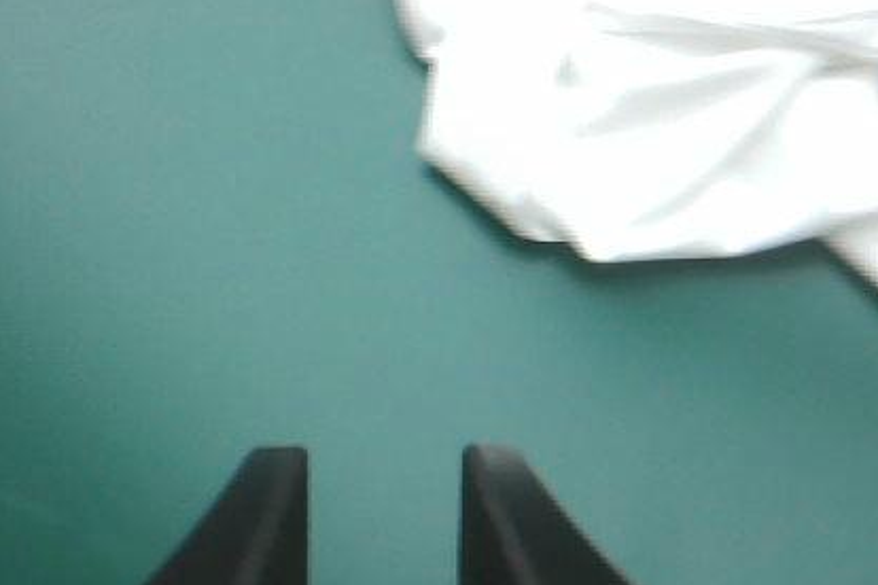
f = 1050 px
TCP to the T-shirt at (728, 126) along tool axis: 0.29m
the T-shirt at (728, 126) sideways correction: right: 0.13m
